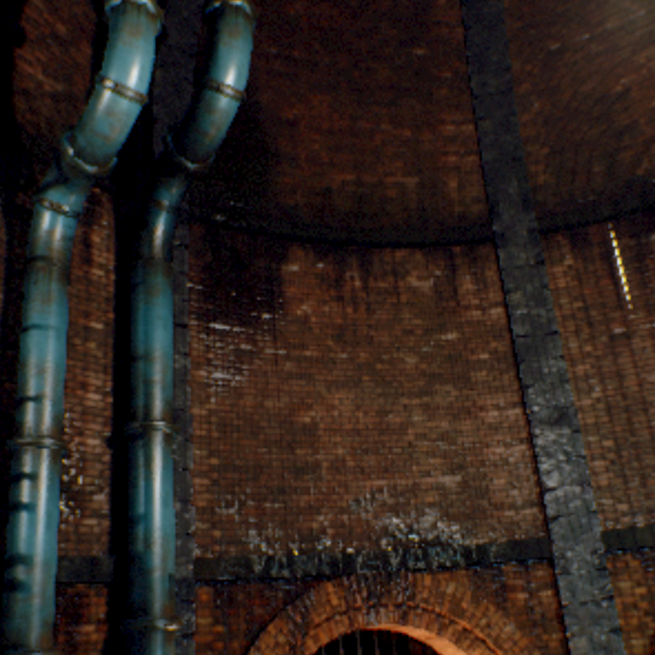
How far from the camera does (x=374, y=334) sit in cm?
1065

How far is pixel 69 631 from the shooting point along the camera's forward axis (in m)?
7.13

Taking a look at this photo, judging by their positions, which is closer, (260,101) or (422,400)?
(422,400)

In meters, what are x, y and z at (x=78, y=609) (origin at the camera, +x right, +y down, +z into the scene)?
(-2.58, 2.96, 7.28)

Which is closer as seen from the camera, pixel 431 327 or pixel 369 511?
pixel 369 511

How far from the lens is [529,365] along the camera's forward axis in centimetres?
1027

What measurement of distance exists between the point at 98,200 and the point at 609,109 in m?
7.98

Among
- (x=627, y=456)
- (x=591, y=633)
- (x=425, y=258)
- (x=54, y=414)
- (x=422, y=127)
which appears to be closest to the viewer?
(x=54, y=414)

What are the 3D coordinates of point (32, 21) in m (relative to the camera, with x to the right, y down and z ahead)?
(-3.66, -3.77, 9.56)

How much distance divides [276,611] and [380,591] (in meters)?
1.37

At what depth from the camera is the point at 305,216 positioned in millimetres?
11252

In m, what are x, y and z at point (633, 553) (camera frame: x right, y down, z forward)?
(4.13, 3.06, 9.09)

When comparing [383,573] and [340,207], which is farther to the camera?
[340,207]

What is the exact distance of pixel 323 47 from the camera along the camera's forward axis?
12.0 meters

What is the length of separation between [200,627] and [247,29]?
679 centimetres

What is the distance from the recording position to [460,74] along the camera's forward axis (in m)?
12.2

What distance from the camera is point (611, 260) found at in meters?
10.8

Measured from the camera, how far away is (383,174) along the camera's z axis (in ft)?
38.9

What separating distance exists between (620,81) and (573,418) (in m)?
5.63

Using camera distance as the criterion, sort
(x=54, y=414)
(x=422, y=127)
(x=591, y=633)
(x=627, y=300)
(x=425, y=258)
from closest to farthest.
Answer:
(x=54, y=414) → (x=591, y=633) → (x=627, y=300) → (x=425, y=258) → (x=422, y=127)

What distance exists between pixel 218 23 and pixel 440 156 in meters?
4.86

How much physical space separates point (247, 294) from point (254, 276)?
0.33m

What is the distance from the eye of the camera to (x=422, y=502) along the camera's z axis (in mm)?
9602
